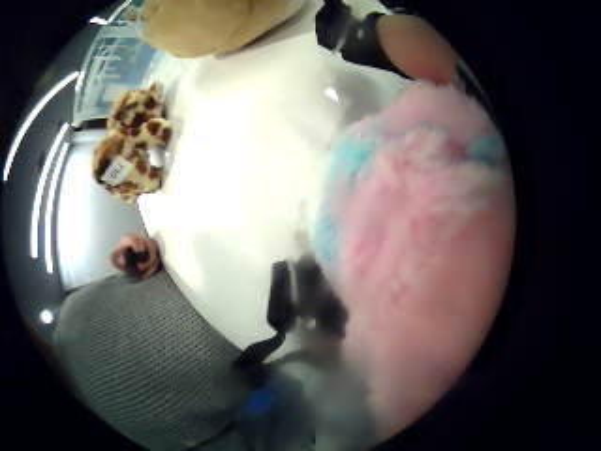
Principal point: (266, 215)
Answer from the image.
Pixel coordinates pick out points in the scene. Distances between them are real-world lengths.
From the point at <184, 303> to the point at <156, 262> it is 8.6 cm.
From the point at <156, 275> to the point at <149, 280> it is 1.7 cm.
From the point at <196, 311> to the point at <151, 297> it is 7.6 cm.
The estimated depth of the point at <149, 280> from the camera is 18.6 cm.
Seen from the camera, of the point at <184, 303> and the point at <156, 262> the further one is the point at <156, 262>.
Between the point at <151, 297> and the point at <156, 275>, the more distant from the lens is the point at <156, 275>.
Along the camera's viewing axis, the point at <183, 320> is 14.9 cm out.
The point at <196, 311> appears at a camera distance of 16.6 cm.
